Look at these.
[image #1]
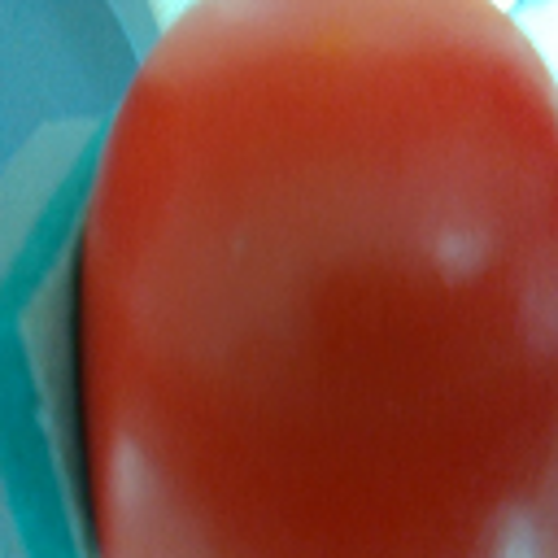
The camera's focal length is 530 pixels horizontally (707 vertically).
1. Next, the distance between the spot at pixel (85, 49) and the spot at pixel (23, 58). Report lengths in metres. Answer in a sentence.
In the real scene, the spot at pixel (85, 49) and the spot at pixel (23, 58) are separated by 0.024 meters, point to point.
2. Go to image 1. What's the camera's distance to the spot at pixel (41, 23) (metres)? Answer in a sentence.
Measured from the camera, the spot at pixel (41, 23) is 0.198 meters away.
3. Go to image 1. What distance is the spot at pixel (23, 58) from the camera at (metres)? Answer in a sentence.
The camera is separated from the spot at pixel (23, 58) by 0.203 meters.
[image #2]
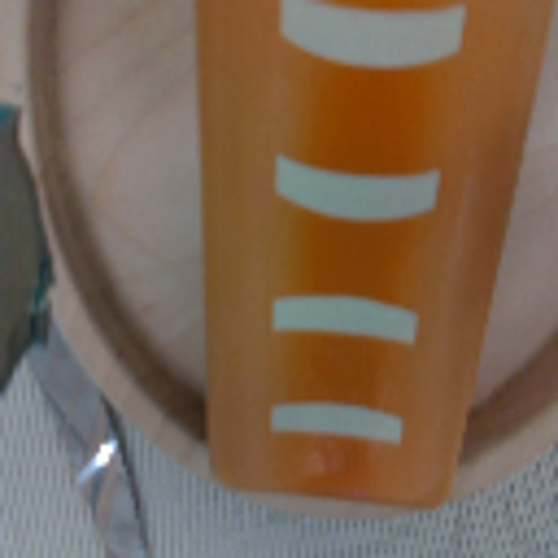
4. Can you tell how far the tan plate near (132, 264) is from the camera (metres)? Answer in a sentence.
Along the camera's viewing axis, the tan plate near (132, 264) is 0.109 meters out.
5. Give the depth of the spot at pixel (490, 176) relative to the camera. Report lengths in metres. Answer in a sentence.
In camera coordinates, the spot at pixel (490, 176) has a depth of 0.075 meters.
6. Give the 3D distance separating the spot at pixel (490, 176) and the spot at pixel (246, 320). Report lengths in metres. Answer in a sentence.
The vector from the spot at pixel (490, 176) to the spot at pixel (246, 320) has a length of 0.039 meters.
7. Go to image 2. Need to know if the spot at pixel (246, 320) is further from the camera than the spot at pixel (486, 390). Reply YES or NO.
NO
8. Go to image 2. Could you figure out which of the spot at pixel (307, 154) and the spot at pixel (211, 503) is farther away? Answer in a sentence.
Of the two, the spot at pixel (307, 154) and the spot at pixel (211, 503), the farther is the spot at pixel (211, 503).
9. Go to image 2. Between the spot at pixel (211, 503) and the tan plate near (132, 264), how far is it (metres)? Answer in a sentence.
The spot at pixel (211, 503) lies at a distance from the tan plate near (132, 264) of about 0.063 meters.
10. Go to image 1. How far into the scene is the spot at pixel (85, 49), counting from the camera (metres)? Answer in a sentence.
The scene depth at the spot at pixel (85, 49) is 0.201 meters.
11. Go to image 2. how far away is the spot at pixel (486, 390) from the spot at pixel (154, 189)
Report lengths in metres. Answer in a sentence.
From the spot at pixel (154, 189) to the spot at pixel (486, 390) it is 0.076 meters.
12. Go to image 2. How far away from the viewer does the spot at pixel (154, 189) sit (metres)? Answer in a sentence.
Seen from the camera, the spot at pixel (154, 189) lies at a depth of 0.104 meters.
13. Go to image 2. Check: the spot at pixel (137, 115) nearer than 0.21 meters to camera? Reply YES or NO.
YES
